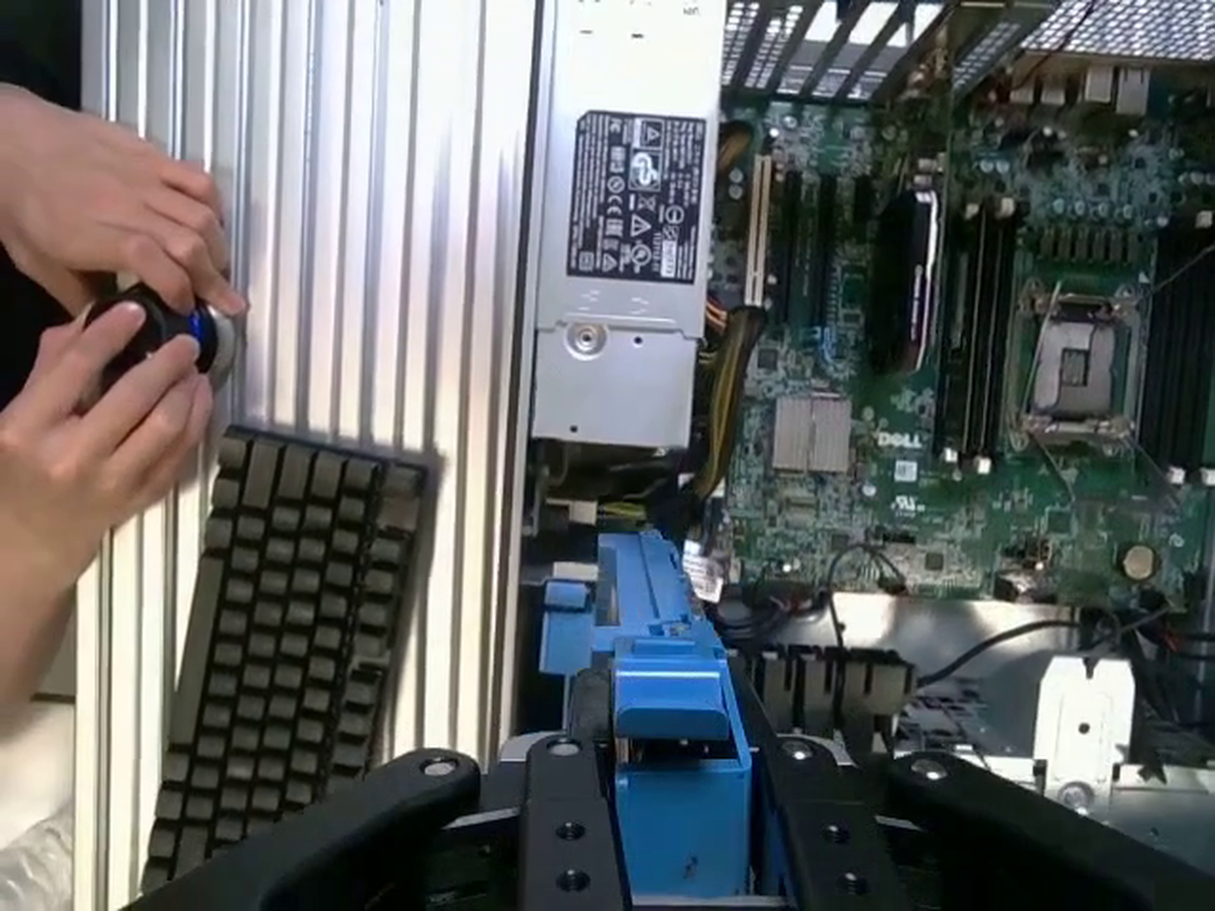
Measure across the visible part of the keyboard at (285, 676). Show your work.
Real span ~ 11.8 cm
Edges: (186, 656), (383, 696)
Span in the image = sqrt((383 - 186)**2 + (696 - 656)**2) = 201 px
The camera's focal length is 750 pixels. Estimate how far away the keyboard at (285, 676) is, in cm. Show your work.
Depth = focal length * real span / span in the image = 750 * 11.8 / 201 = 44.0 cm
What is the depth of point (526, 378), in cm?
29.2
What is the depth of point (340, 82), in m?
0.453
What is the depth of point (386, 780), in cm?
9.7
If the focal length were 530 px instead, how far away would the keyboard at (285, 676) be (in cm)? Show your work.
Depth = focal length * real span / span in the image = 530 * 11.8 / 201 = 31.1 cm
